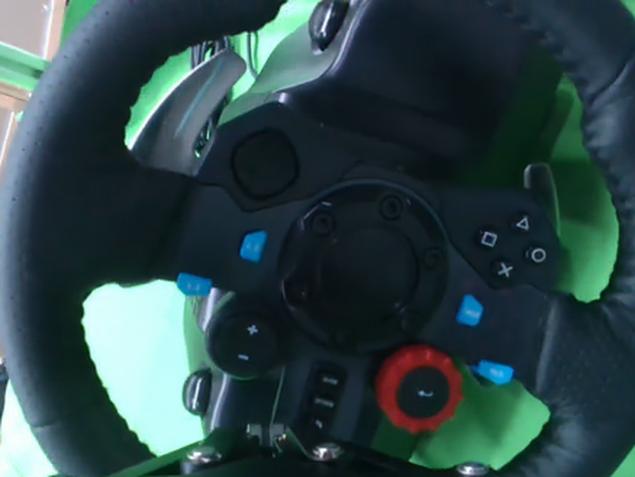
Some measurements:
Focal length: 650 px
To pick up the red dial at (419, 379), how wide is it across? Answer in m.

It's about 0.034 metres across.

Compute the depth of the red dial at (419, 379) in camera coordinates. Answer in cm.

26.5 centimetres.

